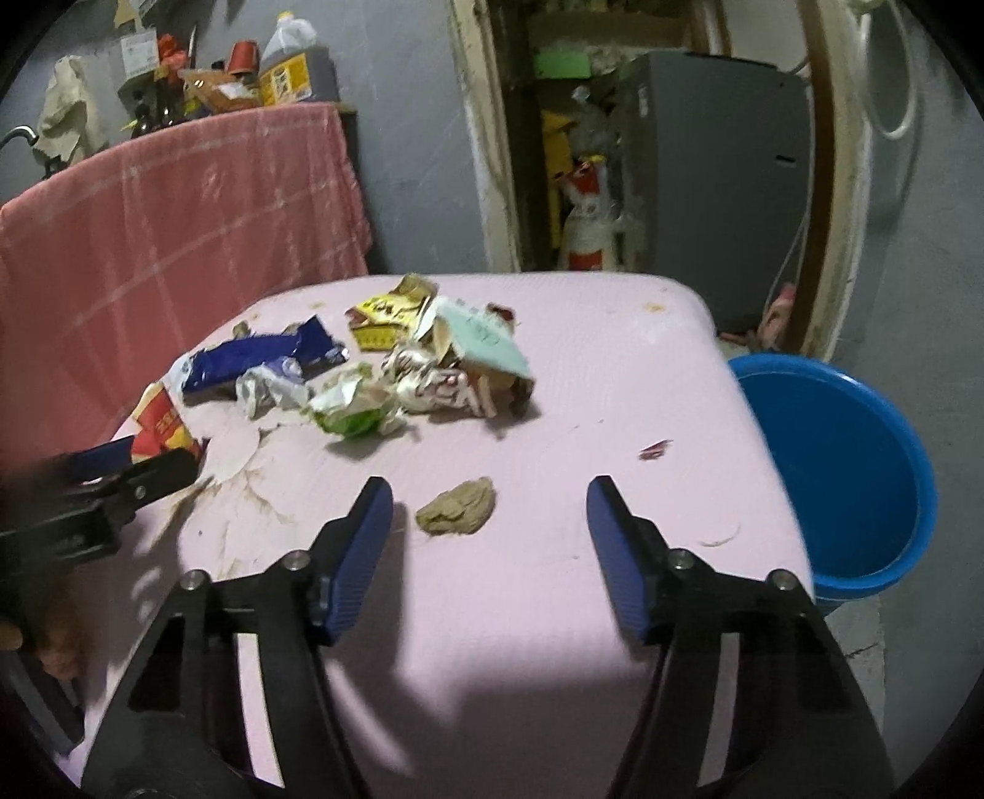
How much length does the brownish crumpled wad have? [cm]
2.8 cm
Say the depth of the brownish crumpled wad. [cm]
11.9 cm
